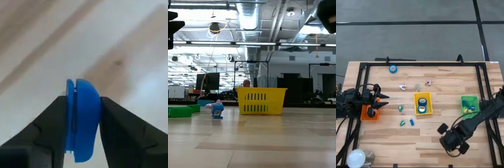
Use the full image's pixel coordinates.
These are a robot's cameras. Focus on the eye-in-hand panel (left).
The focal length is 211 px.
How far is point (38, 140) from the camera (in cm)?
6.2
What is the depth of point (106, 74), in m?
0.178
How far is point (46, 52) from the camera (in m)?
0.177
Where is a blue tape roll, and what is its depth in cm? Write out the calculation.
Location: (79, 118)
Opposite edges: (81, 162), (83, 79)
Size in the image = √((83 - 81)² + (162 - 79)²) = 83 px
True size ≈ 3.9 cm
Distance = focal length · true size / size in the image = 211 · 3.9 / 83 = 9.9 cm
